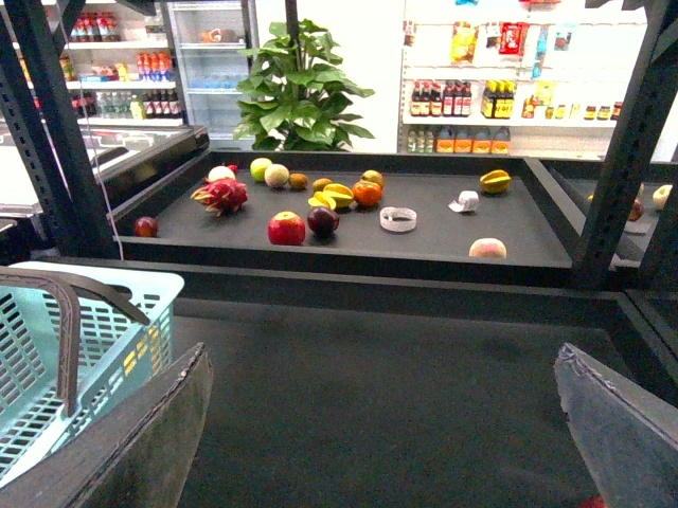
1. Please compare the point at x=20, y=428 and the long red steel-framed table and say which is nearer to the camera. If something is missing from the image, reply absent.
absent
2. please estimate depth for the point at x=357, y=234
112.5 cm
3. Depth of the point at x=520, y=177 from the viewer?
146.2 cm
